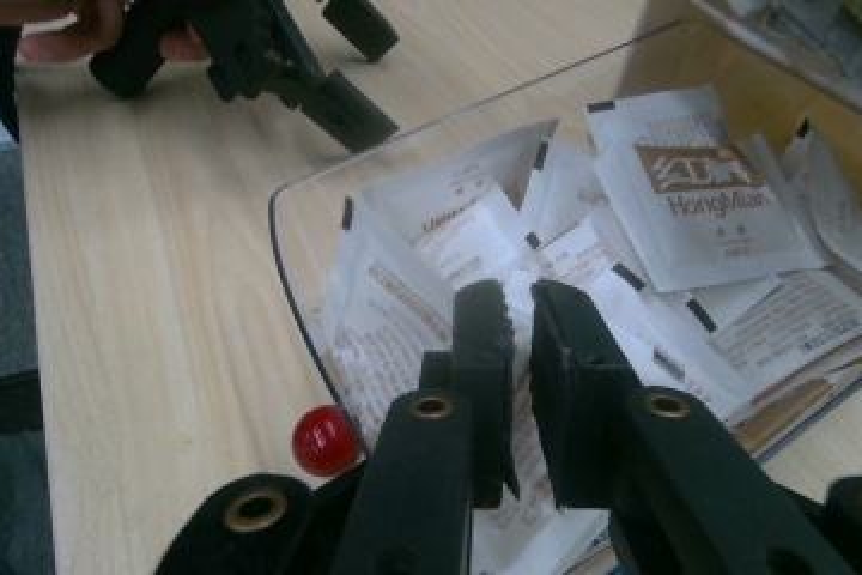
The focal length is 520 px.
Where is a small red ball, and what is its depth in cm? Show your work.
Position in the image: (326, 439)
Endpoints: (294, 457), (350, 429)
Span in pixels = sqrt((350 - 294)^2 + (457 - 429)^2) = 63 px
True span: about 1.5 cm
Depth = focal length * true span / span in pixels = 520 * 1.5 / 63 = 12.4 cm
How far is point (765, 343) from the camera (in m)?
0.14
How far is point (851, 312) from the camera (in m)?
0.14
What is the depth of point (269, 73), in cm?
19.7
